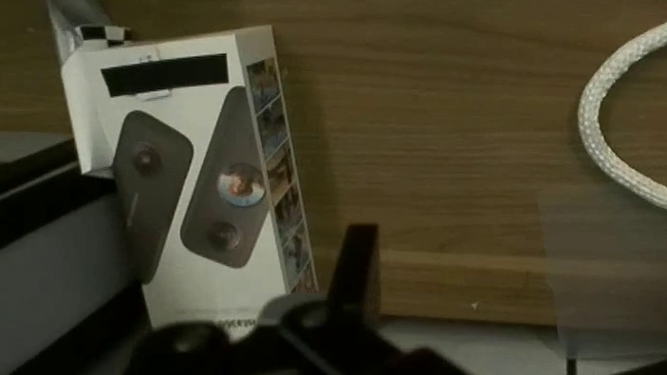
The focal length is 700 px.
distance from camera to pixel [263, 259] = 0.502m.
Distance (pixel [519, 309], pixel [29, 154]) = 0.367m.
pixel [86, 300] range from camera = 0.520m.
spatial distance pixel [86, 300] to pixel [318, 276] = 0.163m.
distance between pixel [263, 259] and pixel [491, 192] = 0.169m.
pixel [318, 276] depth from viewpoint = 0.559m.
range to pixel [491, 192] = 0.493m.
